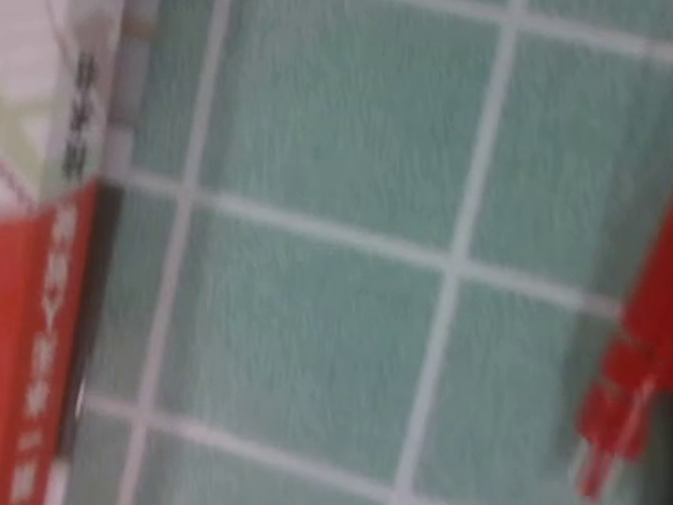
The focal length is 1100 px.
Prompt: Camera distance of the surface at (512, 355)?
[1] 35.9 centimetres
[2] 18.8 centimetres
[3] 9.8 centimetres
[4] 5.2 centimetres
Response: [2] 18.8 centimetres

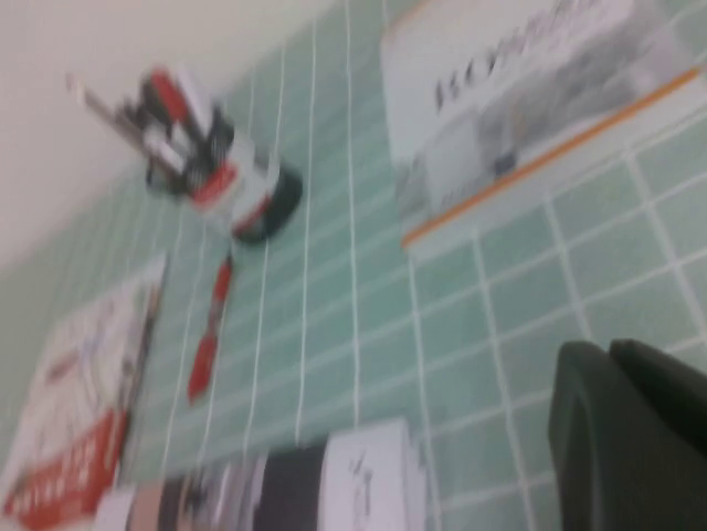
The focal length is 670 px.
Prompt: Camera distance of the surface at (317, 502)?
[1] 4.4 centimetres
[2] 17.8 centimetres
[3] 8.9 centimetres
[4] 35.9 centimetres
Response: [4] 35.9 centimetres

